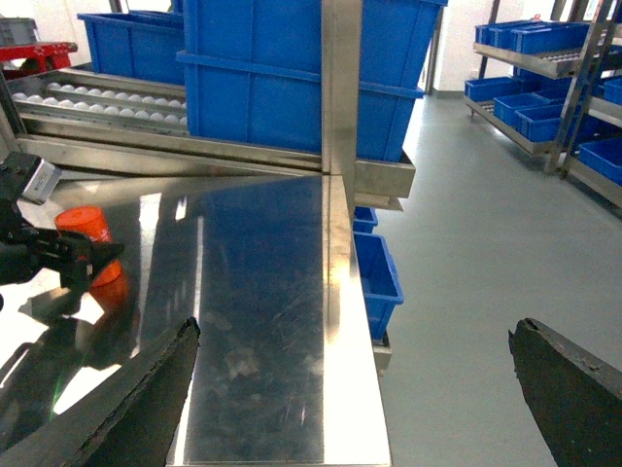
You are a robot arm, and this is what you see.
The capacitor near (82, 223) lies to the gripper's left.
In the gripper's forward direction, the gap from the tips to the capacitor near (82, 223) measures 11.4 in.
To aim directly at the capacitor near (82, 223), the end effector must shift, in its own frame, down.
